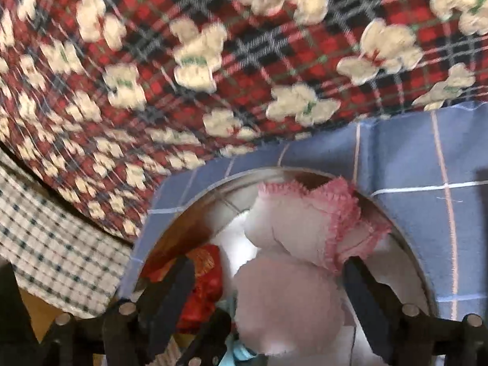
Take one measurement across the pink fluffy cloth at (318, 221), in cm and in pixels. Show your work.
True size: about 5.2 cm
Endpoints: (305, 260), (333, 179)
Size in the image = sqrt((333 - 305)^2 + (260 - 179)^2) = 86 px
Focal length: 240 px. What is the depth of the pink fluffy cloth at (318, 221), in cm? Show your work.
Depth = focal length * true size / size in the image = 240 * 5.2 / 86 = 14.5 cm
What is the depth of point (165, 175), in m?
0.47
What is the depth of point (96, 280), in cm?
71.0
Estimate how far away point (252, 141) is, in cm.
30.9
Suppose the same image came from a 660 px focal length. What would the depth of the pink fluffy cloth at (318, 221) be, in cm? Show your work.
Depth = focal length * true size / size in the image = 660 * 5.2 / 86 = 39.9 cm
